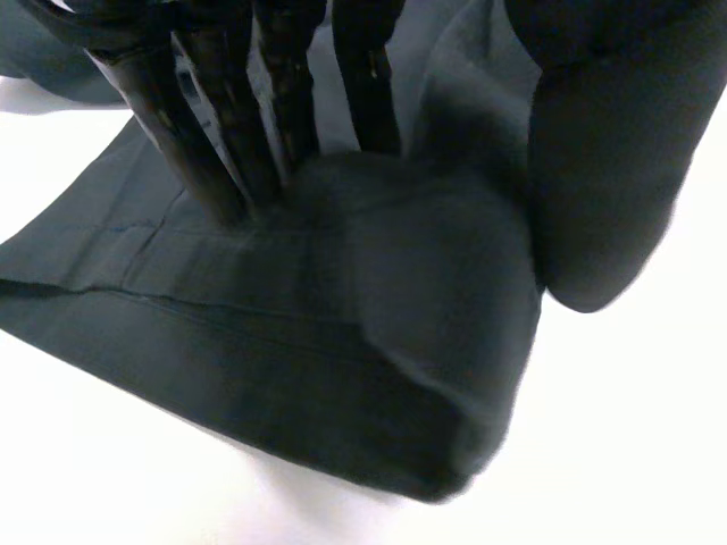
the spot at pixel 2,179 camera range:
275 mm.
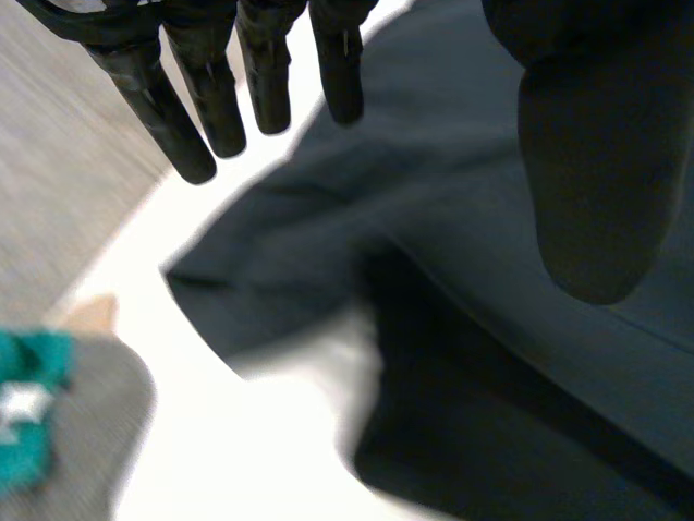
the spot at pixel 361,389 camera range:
247 mm.
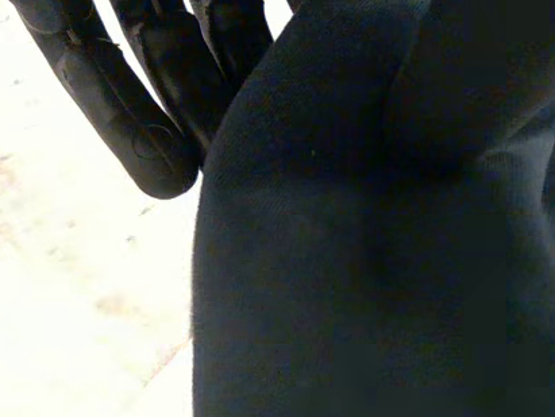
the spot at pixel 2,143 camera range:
599 mm.
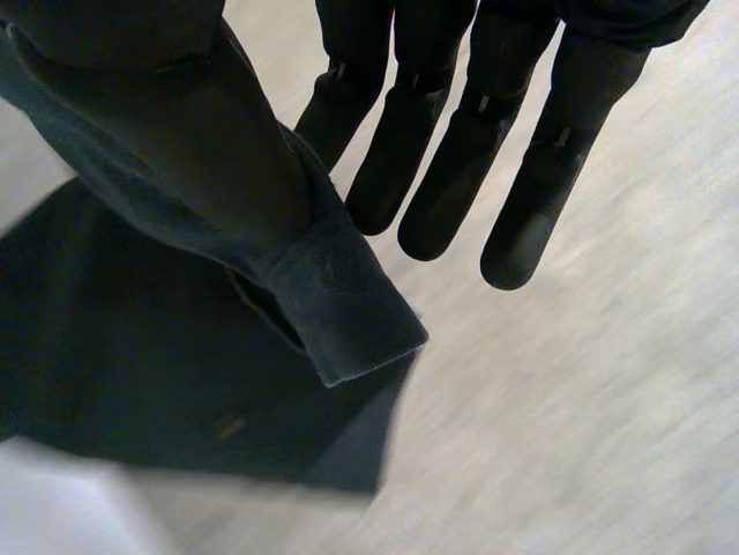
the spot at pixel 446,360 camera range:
563 mm.
